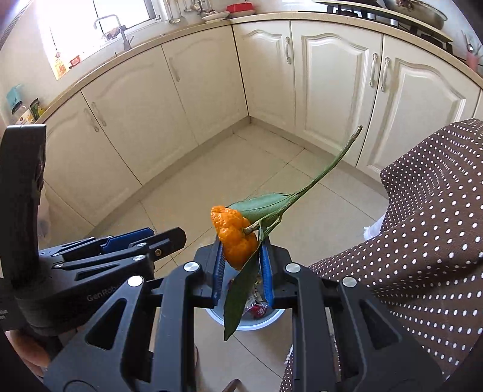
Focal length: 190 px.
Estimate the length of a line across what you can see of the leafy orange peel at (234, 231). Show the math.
Actual size ≈ 3.5 cm
Endpoints: (226, 207), (245, 262)
Size in the image = √((245 - 226)² + (262 - 207)²) = 58 px
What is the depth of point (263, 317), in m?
0.512
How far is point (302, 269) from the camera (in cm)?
7.3
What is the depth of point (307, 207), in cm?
82.9
